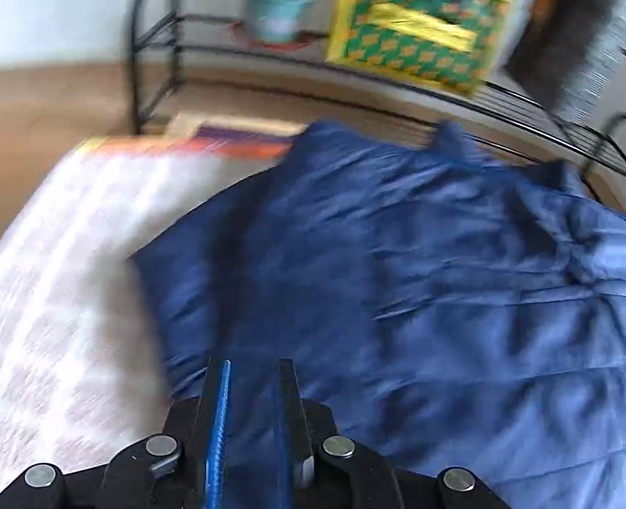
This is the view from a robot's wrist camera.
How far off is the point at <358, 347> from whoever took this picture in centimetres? Roughly 20.3 centimeters.
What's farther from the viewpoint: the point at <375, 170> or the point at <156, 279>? The point at <375, 170>.
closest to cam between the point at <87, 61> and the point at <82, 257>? Closer: the point at <82, 257>
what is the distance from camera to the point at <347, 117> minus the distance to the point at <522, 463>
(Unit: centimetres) The point at <347, 117> sits 82.0 centimeters further back.
